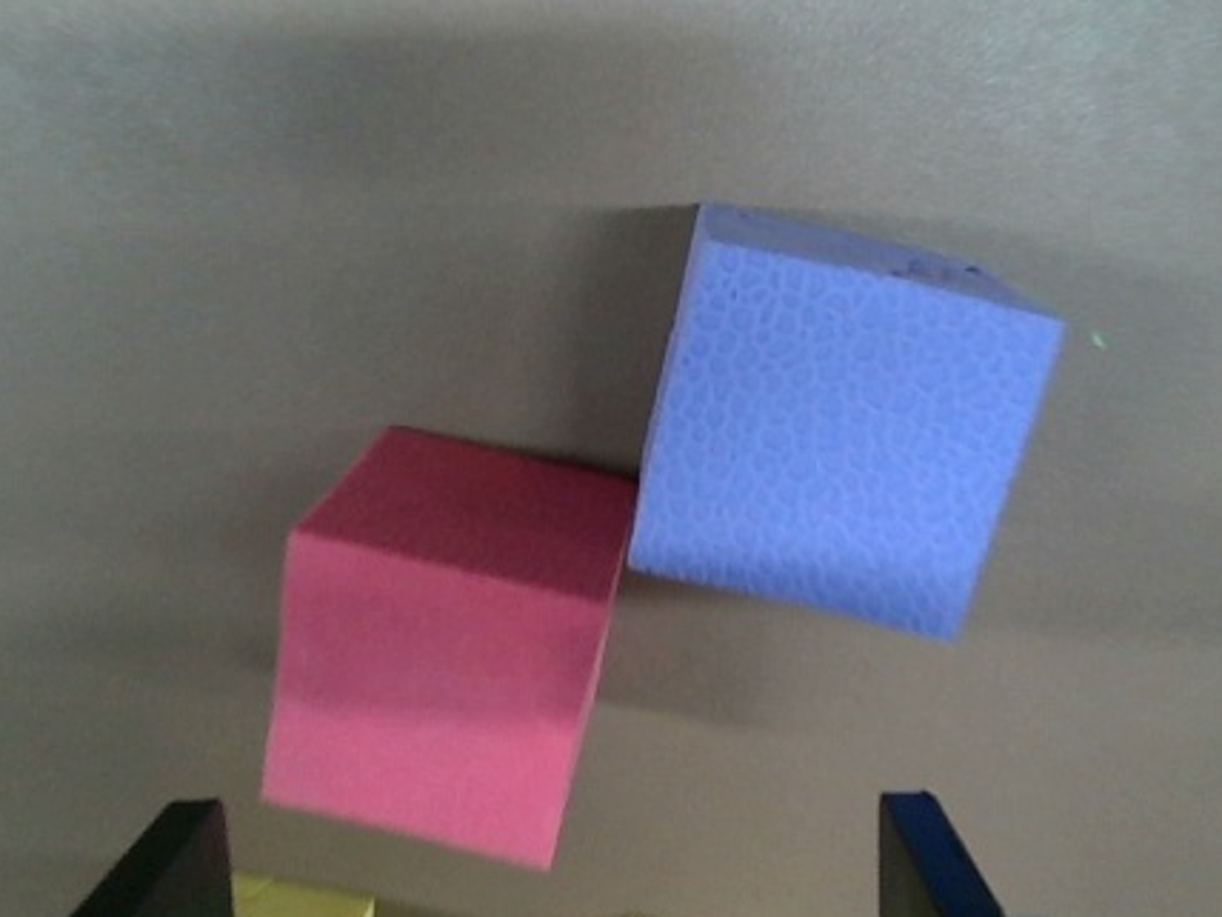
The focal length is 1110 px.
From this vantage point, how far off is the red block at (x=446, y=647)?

0.201 m

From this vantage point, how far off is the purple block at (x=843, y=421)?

0.181 m

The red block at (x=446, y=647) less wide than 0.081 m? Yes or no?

yes

